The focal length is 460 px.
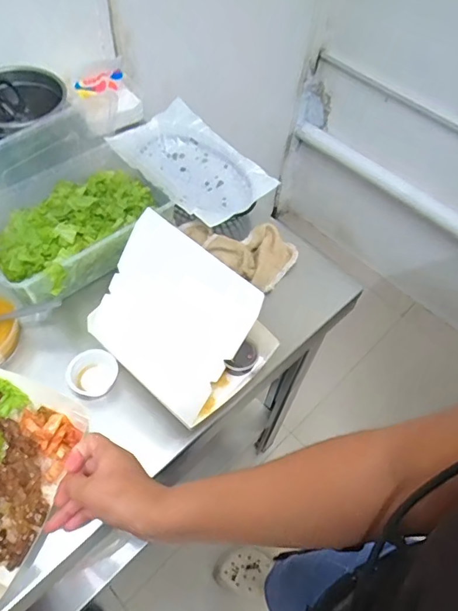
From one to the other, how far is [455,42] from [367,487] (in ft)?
2.462

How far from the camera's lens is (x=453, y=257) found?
1.344 metres

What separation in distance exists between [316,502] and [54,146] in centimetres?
57.0

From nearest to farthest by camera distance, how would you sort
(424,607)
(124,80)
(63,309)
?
(424,607)
(63,309)
(124,80)

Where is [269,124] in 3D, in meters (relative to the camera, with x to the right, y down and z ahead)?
(0.119, -0.538, 1.370)

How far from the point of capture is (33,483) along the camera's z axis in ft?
1.460

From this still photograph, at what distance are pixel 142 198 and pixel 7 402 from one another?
328mm

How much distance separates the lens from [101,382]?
0.547 metres

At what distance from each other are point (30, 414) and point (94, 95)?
51.9 centimetres

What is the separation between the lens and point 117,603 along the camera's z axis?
1.054m

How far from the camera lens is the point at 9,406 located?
489mm

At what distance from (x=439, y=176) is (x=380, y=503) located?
40.47 inches

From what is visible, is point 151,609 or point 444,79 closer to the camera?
point 444,79

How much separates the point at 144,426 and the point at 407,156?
0.990m

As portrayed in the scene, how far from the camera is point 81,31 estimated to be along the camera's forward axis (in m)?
0.802

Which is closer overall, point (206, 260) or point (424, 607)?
point (424, 607)

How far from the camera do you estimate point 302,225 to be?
1663 millimetres

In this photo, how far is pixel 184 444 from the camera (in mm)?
538

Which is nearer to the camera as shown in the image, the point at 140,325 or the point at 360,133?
the point at 140,325

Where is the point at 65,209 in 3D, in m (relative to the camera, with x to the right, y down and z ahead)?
(-0.216, -0.127, 0.613)

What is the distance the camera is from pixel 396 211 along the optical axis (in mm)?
1357

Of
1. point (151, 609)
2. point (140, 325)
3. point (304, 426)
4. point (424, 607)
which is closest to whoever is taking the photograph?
point (424, 607)

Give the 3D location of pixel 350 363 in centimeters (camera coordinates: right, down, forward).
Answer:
(43.3, 20.7, 164.2)
